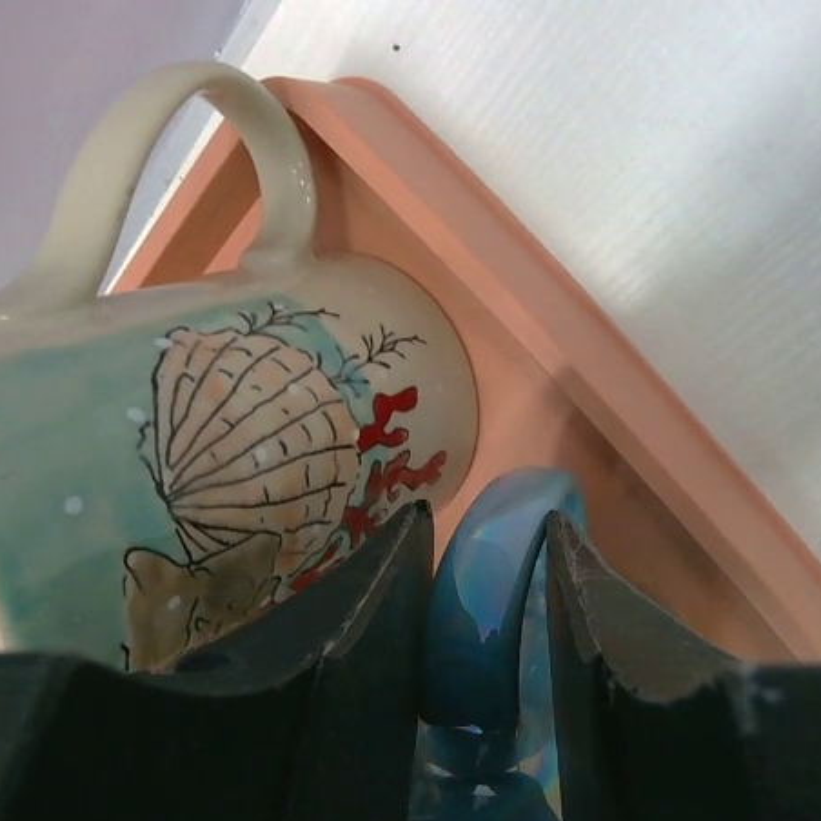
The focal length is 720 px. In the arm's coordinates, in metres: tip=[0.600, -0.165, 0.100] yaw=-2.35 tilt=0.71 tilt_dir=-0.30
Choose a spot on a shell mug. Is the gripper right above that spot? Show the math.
Shell mug: pixel (160, 455)
Where the gripper would land: (580, 447)
Error right in the image ≈ -0.041 m
Error up in the image ≈ 0.021 m
Image right, in the arm's axes = (cos(yaw), sin(yaw)) = (cos(-2.35), sin(-2.35)) = (-0.703, -0.711)
Image up, in the arm's axes = (-sin(yaw), cos(yaw)) = (0.711, -0.703)
Move = error right * image right + error up * image up = -0.041 * (-0.703, -0.711) + 0.021 * (0.711, -0.703) = (0.044, 0.014) m
New position = tip + move = (0.600, -0.165) + (0.044, 0.014) = (0.644, -0.151) m
Length of the move = sqrt(0.044^2 + 0.014^2) = 0.046 m
Lined up (within 0.02 m)? 0.046 >= 0.02, so no
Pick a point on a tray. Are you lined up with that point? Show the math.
Tray: pixel (758, 607)
Where the gripper would land: (580, 447)
Error right in the image ≈ 0.054 m
Error up in the image ≈ -0.034 m
Image right, in the arm's axes = (cos(yaw), sin(yaw)) = (cos(-2.35), sin(-2.35)) = (-0.703, -0.711)
Image up, in the arm's axes = (-sin(yaw), cos(yaw)) = (0.711, -0.703)
Move = error right * image right + error up * image up = 0.054 * (-0.703, -0.711) + (-0.034) * (0.711, -0.703) = (-0.062, -0.014) m
New position = tip + move = (0.600, -0.165) + (-0.062, -0.014) = (0.538, -0.179) m
Length of the move = sqrt((-0.062)^2 + (-0.014)^2) = 0.064 m
Lined up (within 0.02 m)? 0.064 >= 0.02, so no
